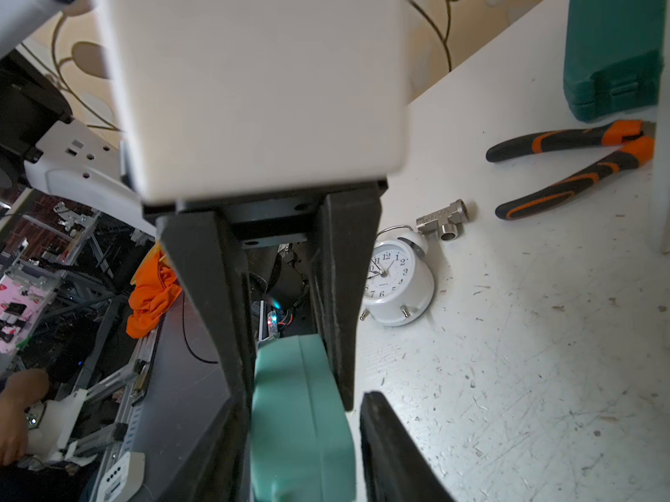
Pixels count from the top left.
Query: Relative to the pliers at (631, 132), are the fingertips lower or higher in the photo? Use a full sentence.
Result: In the photo, the fingertips appear lower than the pliers at (631, 132).
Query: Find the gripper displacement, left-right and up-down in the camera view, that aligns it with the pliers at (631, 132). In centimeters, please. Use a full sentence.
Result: To center the pliers at (631, 132) on the tool axis, the gripper moves 27.9 centimeters right and 6.3 centimeters up.
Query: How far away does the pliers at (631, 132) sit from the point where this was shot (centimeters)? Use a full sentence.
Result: The camera is separated from the pliers at (631, 132) by 24.1 centimeters.
